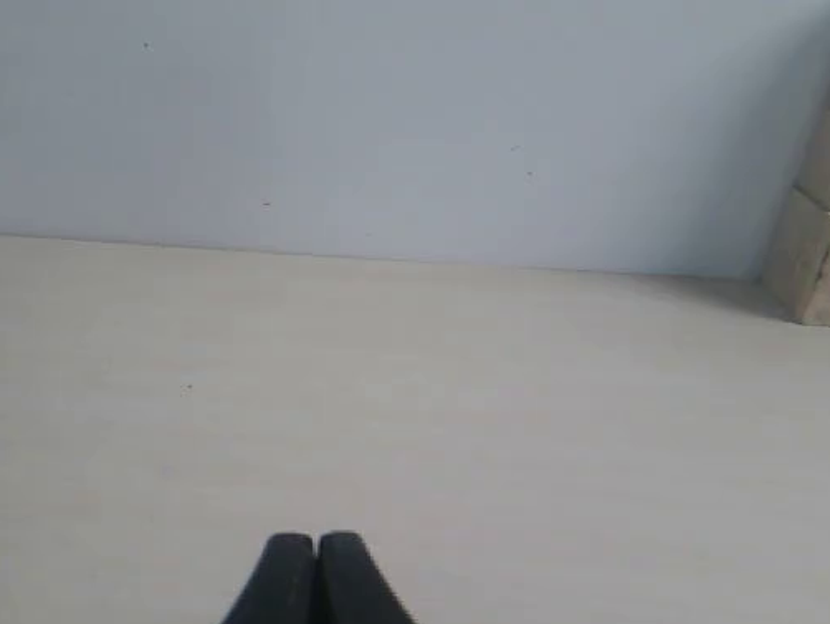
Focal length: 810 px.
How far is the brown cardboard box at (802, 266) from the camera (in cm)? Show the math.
Real span ≈ 9.3 cm
Edge pixels: (802, 194), (802, 321)
Span in pixels = 321 - 194 = 127 px
Depth = focal length · real span / span in pixels = 810 · 9.3 / 127 = 59.3 cm
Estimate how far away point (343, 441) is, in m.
0.467
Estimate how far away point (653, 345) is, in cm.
57.1
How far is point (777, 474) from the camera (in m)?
0.452
